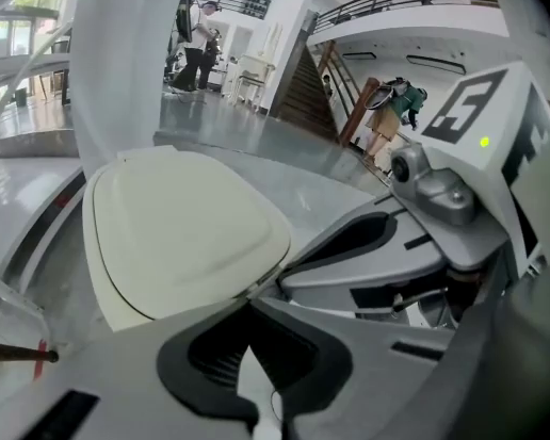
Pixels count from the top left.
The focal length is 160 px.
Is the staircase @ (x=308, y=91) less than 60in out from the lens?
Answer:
no
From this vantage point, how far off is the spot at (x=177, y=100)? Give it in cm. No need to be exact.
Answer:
122cm
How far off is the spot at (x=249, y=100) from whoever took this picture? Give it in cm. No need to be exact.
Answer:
218cm
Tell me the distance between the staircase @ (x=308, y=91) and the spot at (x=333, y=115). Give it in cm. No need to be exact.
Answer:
68cm
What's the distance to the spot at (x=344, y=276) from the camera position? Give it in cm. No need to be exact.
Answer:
9cm
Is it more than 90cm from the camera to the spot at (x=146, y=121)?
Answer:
no
